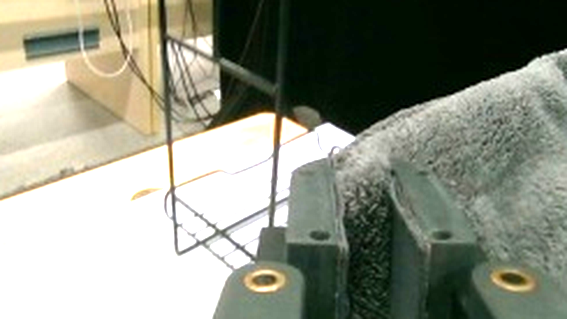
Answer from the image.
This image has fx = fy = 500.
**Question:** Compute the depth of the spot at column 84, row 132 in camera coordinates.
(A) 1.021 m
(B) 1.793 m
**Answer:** (B) 1.793 m

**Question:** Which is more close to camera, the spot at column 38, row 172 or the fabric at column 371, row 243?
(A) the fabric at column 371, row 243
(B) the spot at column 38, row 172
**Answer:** (A) the fabric at column 371, row 243

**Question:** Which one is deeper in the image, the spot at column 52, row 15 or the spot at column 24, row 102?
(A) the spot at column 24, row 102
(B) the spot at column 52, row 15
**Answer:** (A) the spot at column 24, row 102

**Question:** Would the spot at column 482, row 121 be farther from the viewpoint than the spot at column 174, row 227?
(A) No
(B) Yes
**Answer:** (A) No

